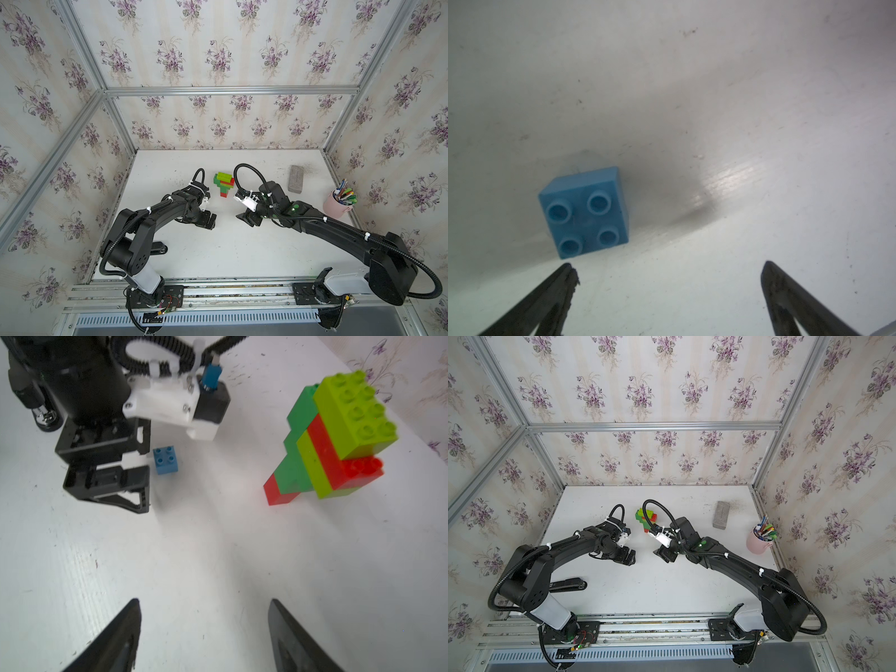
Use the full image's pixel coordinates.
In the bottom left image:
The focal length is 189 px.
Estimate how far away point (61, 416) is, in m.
0.31
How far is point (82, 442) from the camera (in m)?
0.15
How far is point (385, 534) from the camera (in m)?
0.28
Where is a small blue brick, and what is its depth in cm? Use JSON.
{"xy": [166, 459], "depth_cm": 28.1}
